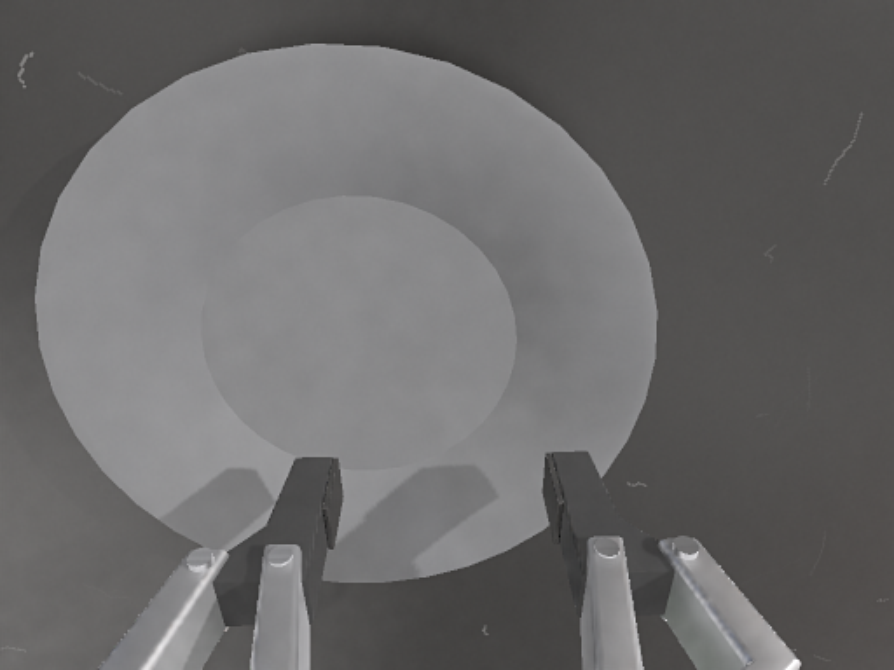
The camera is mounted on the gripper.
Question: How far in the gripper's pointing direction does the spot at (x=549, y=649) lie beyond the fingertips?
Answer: About 2.5cm

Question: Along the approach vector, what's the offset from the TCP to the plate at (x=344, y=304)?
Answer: About 2.1cm

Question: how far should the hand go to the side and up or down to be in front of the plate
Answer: Left: 2.3cm, up: 3.6cm

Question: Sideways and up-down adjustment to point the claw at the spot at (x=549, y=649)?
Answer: Right: 3.8cm, down: 10.6cm

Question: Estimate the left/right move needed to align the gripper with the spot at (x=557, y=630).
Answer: Right: 4.1cm

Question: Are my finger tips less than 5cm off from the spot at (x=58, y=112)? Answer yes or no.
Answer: No

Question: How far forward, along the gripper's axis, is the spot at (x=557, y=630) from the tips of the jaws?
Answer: About 2.5cm

